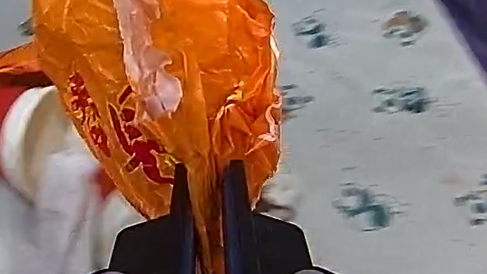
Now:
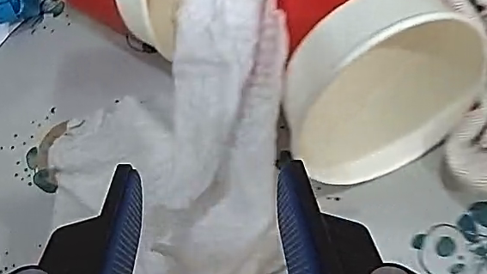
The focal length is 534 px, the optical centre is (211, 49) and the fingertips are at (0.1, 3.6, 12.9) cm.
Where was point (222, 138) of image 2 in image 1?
[61, 259]
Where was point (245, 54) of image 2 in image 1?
[73, 209]
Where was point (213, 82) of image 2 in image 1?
[58, 224]
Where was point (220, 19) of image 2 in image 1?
[57, 186]
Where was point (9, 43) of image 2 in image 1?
out of view
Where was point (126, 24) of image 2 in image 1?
[12, 183]
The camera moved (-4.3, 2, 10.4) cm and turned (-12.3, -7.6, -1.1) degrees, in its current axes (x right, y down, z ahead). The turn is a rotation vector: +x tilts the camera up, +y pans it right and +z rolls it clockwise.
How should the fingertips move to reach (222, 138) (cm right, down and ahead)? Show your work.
Same point in image 1: (61, 259)
Lens distortion: too large to triangulate
Depth by eye ≈ 15.2 cm
Right of the camera = (x − centre x) × depth / focal length = (222 − 211) × 15.2 / 534 = 0.3 cm
Down from the camera = (y − centre y) × depth / focal length = (138 − 49) × 15.2 / 534 = 2.5 cm
Offset = (right, down, depth) − fingertips = (0.3, 2.5, 15.2) − (0.1, 3.6, 12.9) = (0.2, -1.1, 2.3) cm
Between the fingers? no
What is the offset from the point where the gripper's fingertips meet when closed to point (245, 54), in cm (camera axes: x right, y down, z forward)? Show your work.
Same point in image 1: (73, 209)
Lens distortion: too large to triangulate
Depth by eye ≈ 15.2 cm
Right of the camera = (x − centre x) × depth / focal length = (245 − 211) × 15.2 / 534 = 1.0 cm
Down from the camera = (y − centre y) × depth / focal length = (54 − 49) × 15.2 / 534 = 0.1 cm
Offset = (right, down, depth) − fingertips = (1.0, 0.1, 15.2) − (0.1, 3.6, 12.9) = (0.9, -3.5, 2.3) cm
Between the fingers? no
